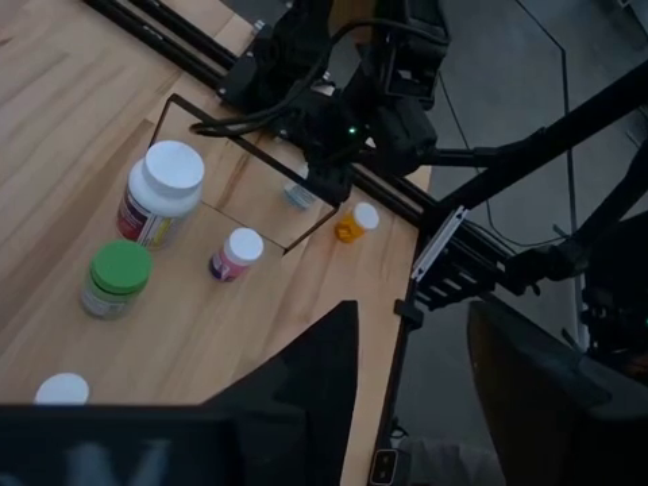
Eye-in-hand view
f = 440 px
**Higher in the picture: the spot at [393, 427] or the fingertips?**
the fingertips

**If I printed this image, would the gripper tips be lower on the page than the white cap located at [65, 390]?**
no

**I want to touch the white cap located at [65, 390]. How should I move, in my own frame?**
10.1 in left, 6.5 in down, 7.2 in forward

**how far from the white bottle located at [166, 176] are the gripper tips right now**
14.0 in

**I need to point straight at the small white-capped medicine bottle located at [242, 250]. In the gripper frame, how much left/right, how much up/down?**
6.2 in left, 4.2 in down

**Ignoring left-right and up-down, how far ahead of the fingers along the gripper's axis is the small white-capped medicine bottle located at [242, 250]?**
13.5 in

